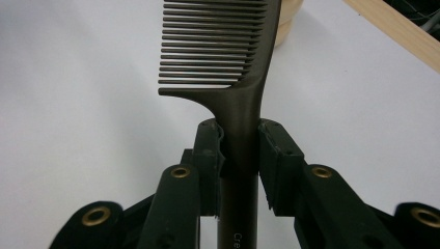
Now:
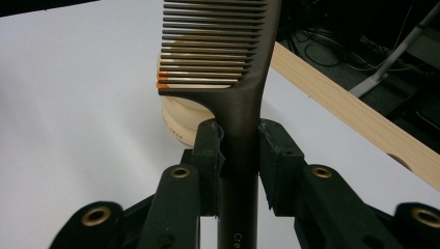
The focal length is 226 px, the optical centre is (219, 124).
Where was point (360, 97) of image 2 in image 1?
hidden
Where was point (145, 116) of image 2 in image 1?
hidden
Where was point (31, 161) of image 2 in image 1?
[78, 52]
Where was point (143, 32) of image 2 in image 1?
out of view
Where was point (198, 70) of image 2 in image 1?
moved
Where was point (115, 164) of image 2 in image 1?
[157, 61]
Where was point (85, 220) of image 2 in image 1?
on the gripper
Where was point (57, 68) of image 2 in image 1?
out of view
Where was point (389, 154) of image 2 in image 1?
out of view
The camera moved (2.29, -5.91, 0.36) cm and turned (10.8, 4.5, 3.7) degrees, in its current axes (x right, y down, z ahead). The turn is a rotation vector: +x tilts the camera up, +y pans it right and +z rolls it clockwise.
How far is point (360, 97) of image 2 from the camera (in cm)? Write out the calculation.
In image 1: hidden, so can't triangulate
Depth by eye: about 134.9 cm
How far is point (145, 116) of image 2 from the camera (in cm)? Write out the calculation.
In image 1: hidden, so can't triangulate
Depth by eye: about 28.1 cm
